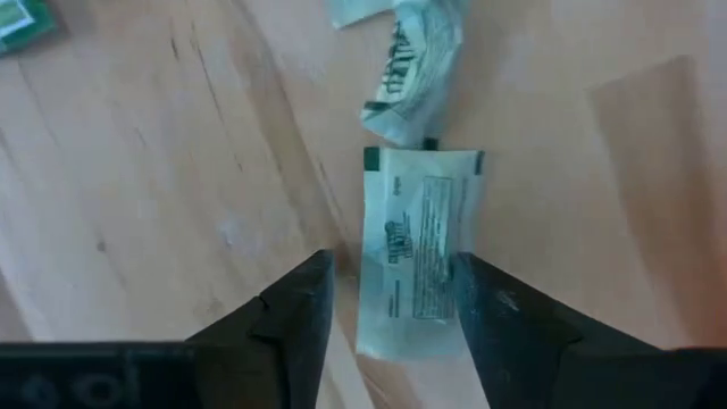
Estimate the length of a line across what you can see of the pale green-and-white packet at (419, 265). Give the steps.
Actual span ≈ 6.1 cm
Endpoints: (415, 358), (424, 151)
Span in pixels = √((424 − 415)² + (358 − 151)²) = 207 px
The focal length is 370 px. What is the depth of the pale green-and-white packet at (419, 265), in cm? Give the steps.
Distance from the camera = focal length × actual span ÷ span in pixels = 370 × 6.1 ÷ 207 = 10.9 cm
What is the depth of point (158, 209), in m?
0.106
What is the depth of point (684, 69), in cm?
10.7
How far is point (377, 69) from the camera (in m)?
0.104
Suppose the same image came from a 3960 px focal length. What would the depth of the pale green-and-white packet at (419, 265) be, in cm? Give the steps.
Distance from the camera = focal length × actual span ÷ span in pixels = 3960 × 6.1 ÷ 207 = 116.7 cm
